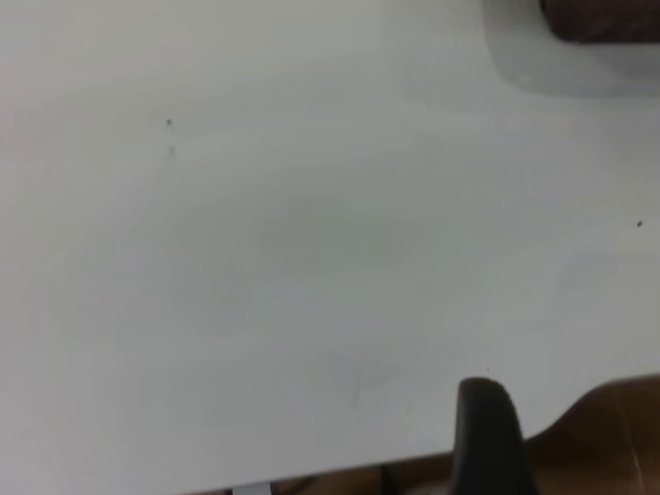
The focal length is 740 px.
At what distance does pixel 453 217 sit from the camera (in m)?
0.451

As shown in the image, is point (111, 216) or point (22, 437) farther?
point (111, 216)

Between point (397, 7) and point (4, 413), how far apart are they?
0.352 metres

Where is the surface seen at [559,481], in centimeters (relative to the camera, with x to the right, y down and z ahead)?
(36.7, 37.5, 117.2)

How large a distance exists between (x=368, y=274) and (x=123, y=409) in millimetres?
160

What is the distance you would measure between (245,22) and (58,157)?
0.151 meters

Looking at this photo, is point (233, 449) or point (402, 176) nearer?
point (233, 449)

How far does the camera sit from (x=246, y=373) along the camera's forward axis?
426 mm

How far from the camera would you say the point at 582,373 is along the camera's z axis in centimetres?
41.5

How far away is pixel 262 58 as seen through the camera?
0.496 m

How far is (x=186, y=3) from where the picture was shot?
51.3cm

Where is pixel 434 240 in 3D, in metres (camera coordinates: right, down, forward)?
(0.064, -0.004, 0.447)

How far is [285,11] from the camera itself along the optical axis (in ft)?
1.664

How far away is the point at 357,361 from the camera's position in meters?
0.425

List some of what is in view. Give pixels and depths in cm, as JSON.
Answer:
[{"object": "basket", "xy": [638, 0], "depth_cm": 39.7}]

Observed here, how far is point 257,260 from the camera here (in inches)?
17.67

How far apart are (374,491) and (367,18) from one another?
873 millimetres
